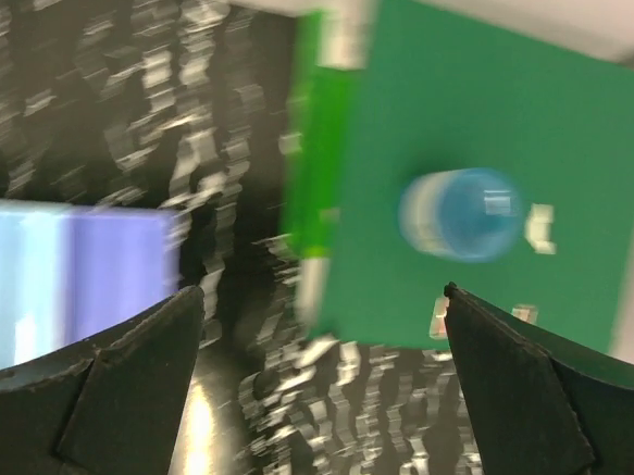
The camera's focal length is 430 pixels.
Determine whether the spot at [148, 82] is positioned at a distance of less than 70 cm from the camera. Answer: yes
Along the viewing direction, how far away is the spot at [349, 0], in centimetres? No need to be exact. Answer: Approximately 40 cm.
How far is the spot at [349, 0] from the spot at [347, 237], in centimetres? No need to be exact. Answer: Best guess: 24 cm.
From the camera's point of view, which is nearer: the spot at [347, 237] or the spot at [339, 345]? Answer: Going with the spot at [347, 237].
Estimate the distance from the camera to the spot at [176, 275]. Use centimetres. No need to be exact. Answer: Maybe 39 cm.
Let me know the depth of the spot at [305, 142]. Use centimetres. No need to be exact. Answer: Roughly 43 cm.
